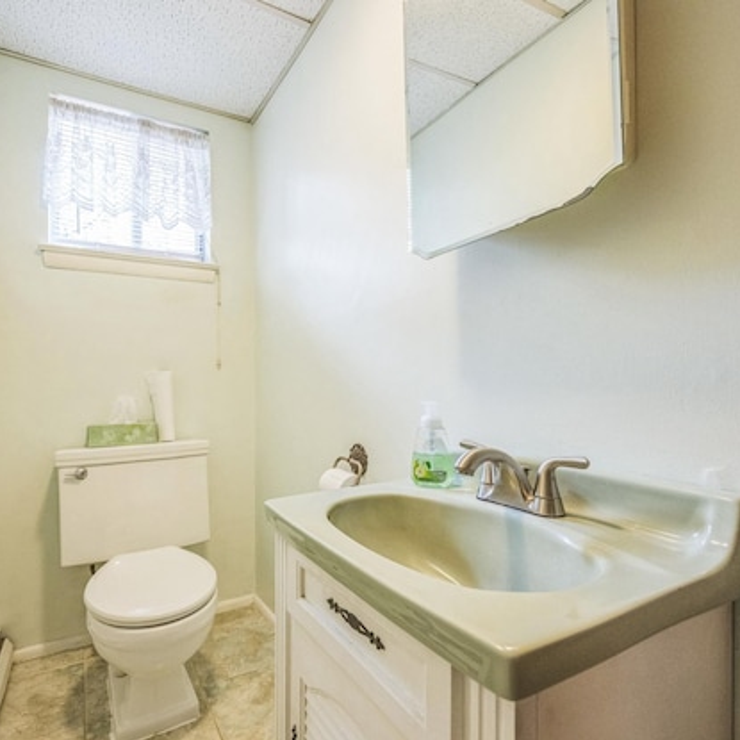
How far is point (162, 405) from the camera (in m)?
1.793
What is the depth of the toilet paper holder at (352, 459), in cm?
128.1
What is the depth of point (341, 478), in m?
1.206
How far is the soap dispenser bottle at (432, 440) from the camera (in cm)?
90.4
